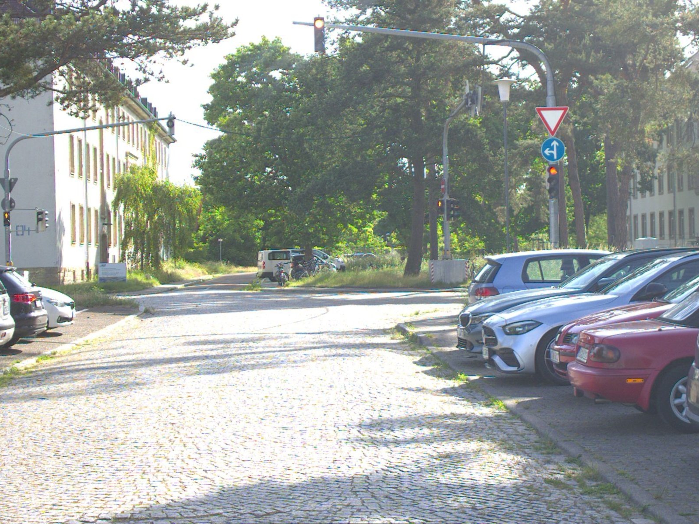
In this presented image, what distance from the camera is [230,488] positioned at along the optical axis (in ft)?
31.9

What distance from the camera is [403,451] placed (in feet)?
38.0

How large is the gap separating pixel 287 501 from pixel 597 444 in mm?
3612

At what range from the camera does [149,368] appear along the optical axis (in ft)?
65.6

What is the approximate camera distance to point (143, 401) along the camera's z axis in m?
15.2

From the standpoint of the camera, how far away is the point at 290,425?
515 inches

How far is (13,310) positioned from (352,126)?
149ft

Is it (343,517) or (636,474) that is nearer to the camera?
(343,517)

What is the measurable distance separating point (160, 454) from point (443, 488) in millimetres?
2490

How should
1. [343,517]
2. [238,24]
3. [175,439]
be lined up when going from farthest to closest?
[238,24] → [175,439] → [343,517]

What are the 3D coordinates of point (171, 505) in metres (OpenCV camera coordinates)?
(-1.09, 1.47, 9.13)

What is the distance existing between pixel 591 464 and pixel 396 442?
1695 millimetres

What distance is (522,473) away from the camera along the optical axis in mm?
10557

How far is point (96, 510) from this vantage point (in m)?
8.82

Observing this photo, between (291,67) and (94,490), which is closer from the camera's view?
(94,490)

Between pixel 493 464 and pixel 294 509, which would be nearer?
pixel 294 509

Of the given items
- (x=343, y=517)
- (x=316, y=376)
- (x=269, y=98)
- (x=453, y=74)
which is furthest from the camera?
(x=269, y=98)

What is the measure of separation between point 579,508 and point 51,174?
62.7 m

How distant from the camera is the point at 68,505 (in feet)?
30.0

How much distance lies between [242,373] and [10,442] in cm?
668

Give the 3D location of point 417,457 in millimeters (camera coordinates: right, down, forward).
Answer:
(511, 1450, 11187)

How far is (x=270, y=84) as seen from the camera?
79.5 metres

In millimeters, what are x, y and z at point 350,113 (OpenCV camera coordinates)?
(20, -6259, 63518)
